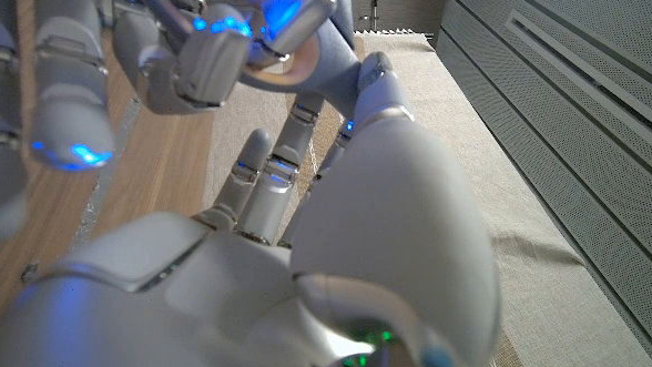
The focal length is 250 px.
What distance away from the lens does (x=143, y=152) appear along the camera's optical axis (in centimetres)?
34.7

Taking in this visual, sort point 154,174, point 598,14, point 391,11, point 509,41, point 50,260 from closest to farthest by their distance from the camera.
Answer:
point 50,260
point 154,174
point 598,14
point 509,41
point 391,11

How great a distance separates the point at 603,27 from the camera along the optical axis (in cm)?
100.6

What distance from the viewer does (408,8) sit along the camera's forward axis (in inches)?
68.18

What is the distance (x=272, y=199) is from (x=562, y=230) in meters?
1.562

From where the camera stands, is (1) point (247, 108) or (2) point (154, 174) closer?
(2) point (154, 174)

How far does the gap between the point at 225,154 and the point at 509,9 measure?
5.567 ft

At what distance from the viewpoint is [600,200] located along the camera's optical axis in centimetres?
102.7

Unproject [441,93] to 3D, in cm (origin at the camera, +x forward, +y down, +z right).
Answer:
(83.4, -27.9, 39.0)

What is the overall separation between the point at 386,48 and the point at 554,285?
854mm

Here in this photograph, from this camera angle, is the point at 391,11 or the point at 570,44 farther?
the point at 391,11

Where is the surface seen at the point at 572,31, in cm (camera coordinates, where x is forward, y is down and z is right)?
(110.8, -62.5, 109.9)

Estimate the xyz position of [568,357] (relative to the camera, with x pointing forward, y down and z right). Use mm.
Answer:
(433, 286, 431)

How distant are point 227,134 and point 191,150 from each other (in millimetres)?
171

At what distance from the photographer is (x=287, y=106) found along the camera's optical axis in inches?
29.68

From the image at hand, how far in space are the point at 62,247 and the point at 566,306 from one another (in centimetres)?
77.0

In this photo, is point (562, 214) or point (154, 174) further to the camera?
point (562, 214)

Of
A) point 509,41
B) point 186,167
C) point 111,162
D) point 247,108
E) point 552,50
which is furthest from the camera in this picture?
point 509,41

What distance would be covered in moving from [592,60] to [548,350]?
1.209m

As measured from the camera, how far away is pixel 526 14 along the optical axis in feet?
4.265

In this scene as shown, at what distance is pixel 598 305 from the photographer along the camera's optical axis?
487 millimetres

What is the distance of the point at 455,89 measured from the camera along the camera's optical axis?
2.800 ft

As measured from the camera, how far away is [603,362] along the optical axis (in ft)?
1.421
